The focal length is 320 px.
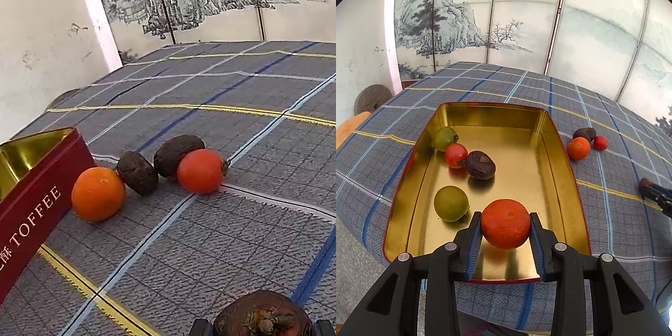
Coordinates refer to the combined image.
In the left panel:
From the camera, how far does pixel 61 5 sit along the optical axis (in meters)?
1.640

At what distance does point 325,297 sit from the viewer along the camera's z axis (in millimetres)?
122

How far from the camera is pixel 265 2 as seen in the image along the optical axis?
3.374 feet

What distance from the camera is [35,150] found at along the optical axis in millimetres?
347

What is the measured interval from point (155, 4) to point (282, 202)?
59.48 inches

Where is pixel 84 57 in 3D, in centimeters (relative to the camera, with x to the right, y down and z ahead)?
(-53.1, -67.6, 182.9)

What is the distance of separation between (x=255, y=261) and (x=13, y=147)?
13.05 inches

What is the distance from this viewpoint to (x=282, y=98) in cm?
31.5

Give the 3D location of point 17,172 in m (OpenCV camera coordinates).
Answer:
(-0.197, -0.006, 0.390)

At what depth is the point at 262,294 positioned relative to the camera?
11.0 centimetres

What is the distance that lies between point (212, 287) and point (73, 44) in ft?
6.246

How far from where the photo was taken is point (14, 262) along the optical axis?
22.1 cm

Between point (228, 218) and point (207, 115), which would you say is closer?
point (228, 218)

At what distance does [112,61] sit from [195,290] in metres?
1.936

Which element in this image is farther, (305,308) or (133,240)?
(133,240)

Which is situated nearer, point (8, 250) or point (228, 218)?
point (228, 218)

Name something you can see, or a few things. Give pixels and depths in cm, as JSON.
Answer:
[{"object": "dark fruit", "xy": [262, 333], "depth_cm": 9.5}]

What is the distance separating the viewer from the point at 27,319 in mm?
182
